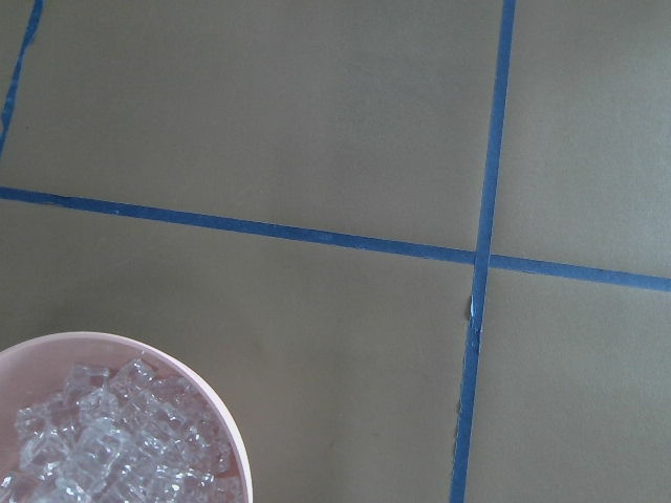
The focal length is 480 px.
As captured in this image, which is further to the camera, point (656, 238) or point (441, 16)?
point (441, 16)

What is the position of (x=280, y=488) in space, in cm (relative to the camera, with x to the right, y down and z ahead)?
(-4.1, 17.3, 35.0)

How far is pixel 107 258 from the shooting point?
38.4 centimetres

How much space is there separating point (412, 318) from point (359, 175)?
0.393 ft

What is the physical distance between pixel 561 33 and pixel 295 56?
8.75 inches

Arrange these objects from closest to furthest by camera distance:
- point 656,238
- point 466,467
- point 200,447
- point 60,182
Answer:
point 200,447 → point 466,467 → point 656,238 → point 60,182

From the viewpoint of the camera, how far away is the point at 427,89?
39.7 centimetres

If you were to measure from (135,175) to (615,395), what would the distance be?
15.97 inches

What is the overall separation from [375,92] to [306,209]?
113 millimetres

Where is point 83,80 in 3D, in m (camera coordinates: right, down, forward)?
(-0.215, -0.144, 0.410)

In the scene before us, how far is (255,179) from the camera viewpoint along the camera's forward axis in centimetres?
39.0

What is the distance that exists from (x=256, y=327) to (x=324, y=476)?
11.9 cm

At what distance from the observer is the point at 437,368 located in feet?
1.183

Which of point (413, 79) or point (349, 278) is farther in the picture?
point (413, 79)

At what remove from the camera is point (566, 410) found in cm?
35.3

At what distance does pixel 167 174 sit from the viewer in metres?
0.393

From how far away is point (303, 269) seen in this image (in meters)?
0.376

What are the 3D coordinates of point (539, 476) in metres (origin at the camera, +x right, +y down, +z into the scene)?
(0.145, 0.162, 0.346)

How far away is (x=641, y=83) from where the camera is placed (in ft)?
1.286

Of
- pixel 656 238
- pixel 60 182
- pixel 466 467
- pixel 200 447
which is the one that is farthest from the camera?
pixel 60 182

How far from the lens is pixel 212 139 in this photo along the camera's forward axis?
397 millimetres

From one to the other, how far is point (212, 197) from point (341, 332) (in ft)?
0.488

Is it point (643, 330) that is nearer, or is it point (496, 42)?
point (643, 330)
